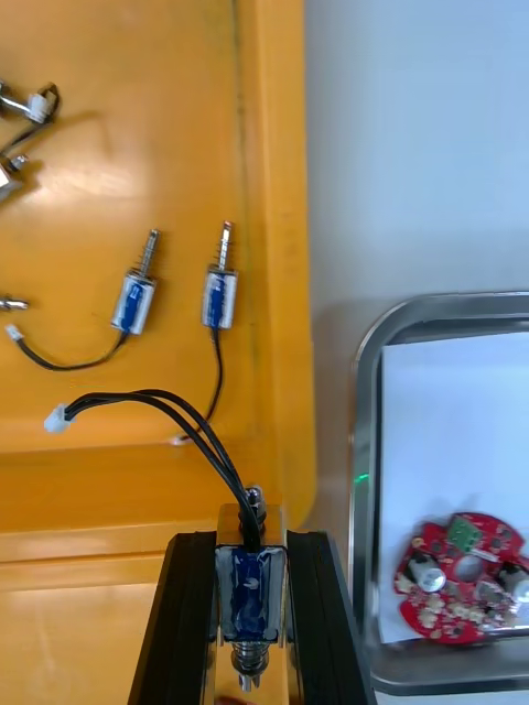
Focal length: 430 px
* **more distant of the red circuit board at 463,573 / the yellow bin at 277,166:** The red circuit board.
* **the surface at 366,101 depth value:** 8.4 inches.
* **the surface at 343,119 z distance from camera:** 8.4 inches.
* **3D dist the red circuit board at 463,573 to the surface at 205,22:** 13.6 inches.
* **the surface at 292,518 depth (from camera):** 7.5 inches.
